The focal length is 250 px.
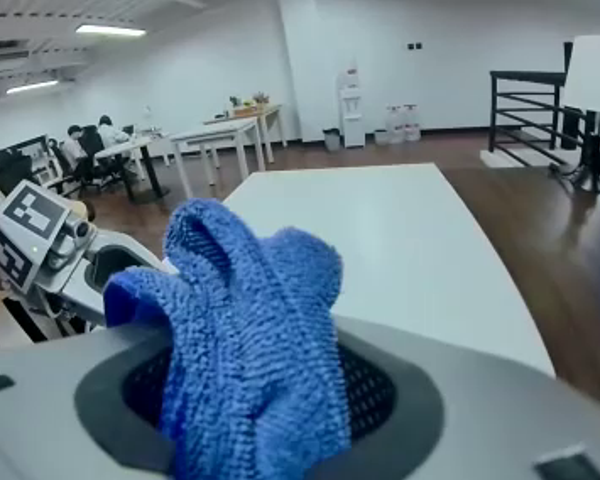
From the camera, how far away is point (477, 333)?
0.28 m

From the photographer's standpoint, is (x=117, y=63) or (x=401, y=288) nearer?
(x=401, y=288)

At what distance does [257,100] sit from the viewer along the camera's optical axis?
12.217 ft

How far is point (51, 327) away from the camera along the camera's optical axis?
120.7 centimetres

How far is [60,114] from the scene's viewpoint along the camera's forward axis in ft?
12.29

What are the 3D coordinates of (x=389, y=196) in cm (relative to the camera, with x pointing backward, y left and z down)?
(-60.6, -21.8, -9.8)

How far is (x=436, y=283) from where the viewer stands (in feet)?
1.19

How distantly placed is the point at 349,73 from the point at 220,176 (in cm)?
246.2

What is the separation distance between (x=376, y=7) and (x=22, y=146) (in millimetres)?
6950

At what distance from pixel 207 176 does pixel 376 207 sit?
3.12m

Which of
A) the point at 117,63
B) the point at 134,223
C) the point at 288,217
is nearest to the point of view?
the point at 288,217

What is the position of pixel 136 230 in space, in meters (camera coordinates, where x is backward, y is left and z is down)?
(-2.295, 1.662, -0.034)

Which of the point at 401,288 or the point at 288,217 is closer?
the point at 401,288

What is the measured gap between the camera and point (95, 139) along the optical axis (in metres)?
3.01

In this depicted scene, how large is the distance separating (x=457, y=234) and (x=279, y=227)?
348 millimetres

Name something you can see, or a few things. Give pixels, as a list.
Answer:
- blue cloth (252,342)

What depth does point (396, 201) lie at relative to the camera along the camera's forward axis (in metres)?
0.58

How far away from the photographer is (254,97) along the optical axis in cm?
376.9
